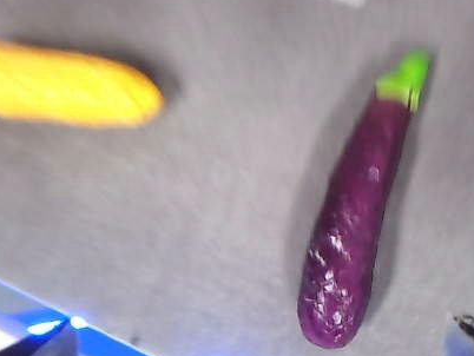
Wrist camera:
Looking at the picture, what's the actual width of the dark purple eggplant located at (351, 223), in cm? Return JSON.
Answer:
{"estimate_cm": 3.4}
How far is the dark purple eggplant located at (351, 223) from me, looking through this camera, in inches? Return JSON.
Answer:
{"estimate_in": 11.4}
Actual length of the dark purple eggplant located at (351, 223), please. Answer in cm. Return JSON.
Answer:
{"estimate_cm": 16.3}
